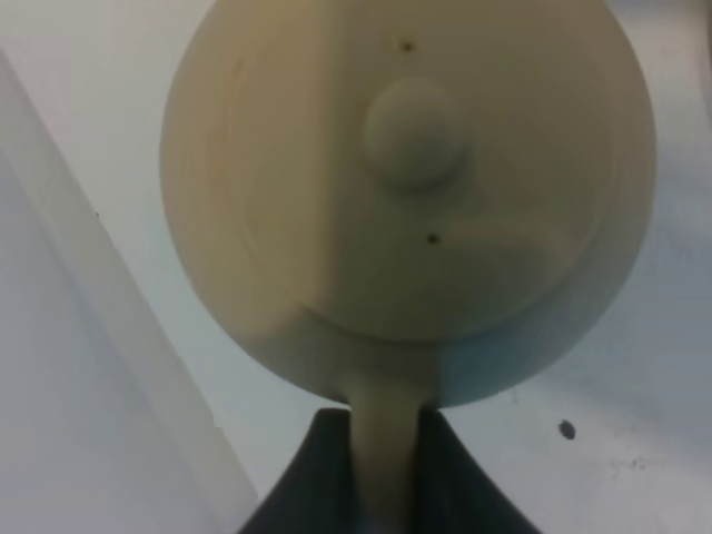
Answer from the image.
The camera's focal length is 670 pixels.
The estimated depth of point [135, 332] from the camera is 373 millimeters.
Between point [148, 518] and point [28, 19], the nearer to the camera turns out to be point [28, 19].
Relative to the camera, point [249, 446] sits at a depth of 378 millimeters.
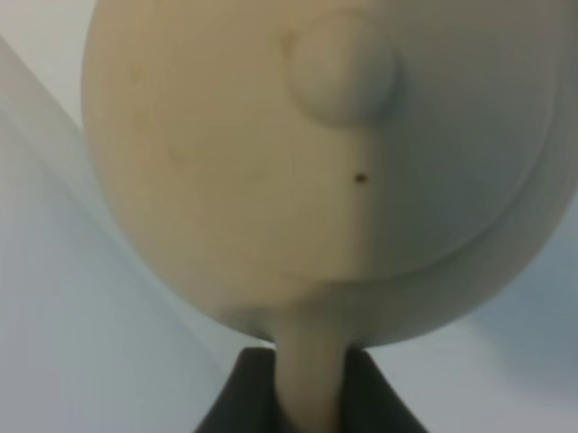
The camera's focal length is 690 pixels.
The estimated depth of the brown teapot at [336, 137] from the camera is 95 millimeters.
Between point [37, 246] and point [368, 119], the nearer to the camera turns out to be point [368, 119].
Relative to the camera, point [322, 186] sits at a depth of 95 millimeters.
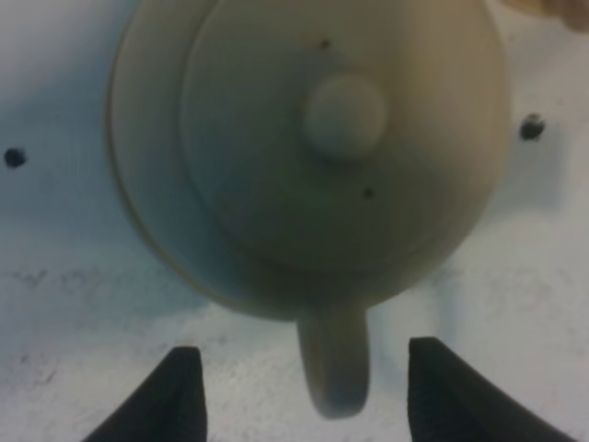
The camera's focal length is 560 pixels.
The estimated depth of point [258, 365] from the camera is 170 millimeters.
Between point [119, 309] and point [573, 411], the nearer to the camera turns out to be point [119, 309].
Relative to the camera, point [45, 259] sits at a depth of 158 millimeters.
